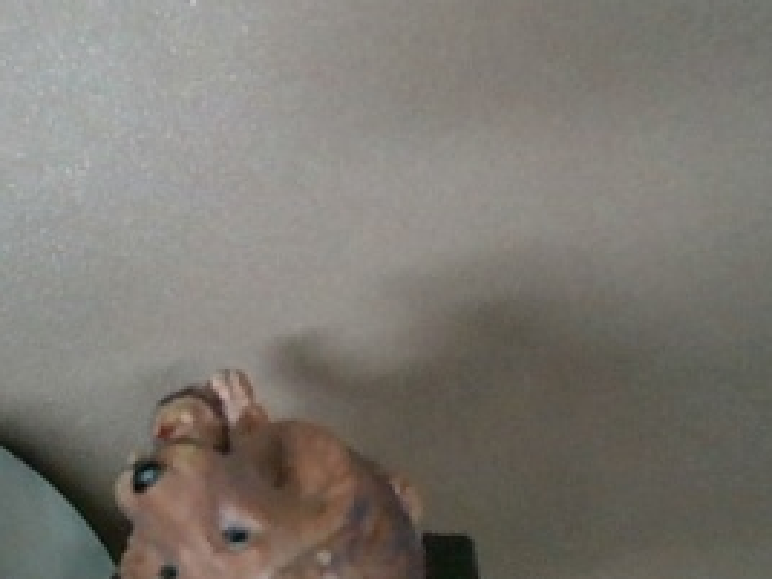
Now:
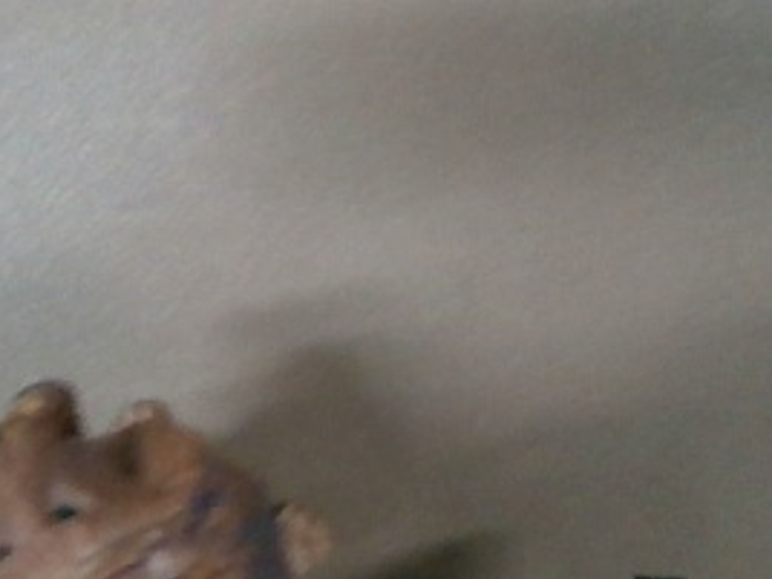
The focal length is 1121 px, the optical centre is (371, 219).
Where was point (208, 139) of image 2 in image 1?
[351, 180]
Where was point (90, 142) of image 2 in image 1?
[244, 180]
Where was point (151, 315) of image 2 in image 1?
[294, 336]
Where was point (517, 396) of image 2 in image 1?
[623, 418]
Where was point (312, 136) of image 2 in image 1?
[446, 180]
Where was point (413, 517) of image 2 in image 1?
[524, 522]
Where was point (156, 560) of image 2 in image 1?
out of view
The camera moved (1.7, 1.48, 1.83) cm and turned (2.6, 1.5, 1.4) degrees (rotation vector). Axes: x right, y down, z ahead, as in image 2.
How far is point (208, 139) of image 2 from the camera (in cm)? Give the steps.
Match in image 1: (351, 180)
Lens distortion: small
Without the rotation = (351, 180) rotated by (-2.6, -1.5, -1.4) degrees = (321, 232)
Disparity in x = 321 - 208 = 113 px
Pixels from centre = 321 - 371 = -50 px
Depth = (focal length × move right - pixels from centre × move ahead) / disparity = (1121 × 1.7 - (-50) × 1.83) / 113 = (1905.7 - (-91.5)) / 113 = 1997.2 / 113 = 17.7 cm
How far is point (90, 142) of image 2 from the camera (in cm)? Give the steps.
Match in image 1: (244, 180)
Lens distortion: small
Without the rotation = (244, 180) rotated by (-2.6, -1.5, -1.4) degrees = (214, 234)
Disparity in x = 214 - 90 = 124 px
Pixels from centre = 214 - 371 = -157 px
Depth = (focal length × move right - pixels from centre × move ahead) / disparity = (1121 × 1.7 - (-157) × 1.83) / 124 = (1905.7 - (-287.31)) / 124 = 2193.01 / 124 = 17.7 cm
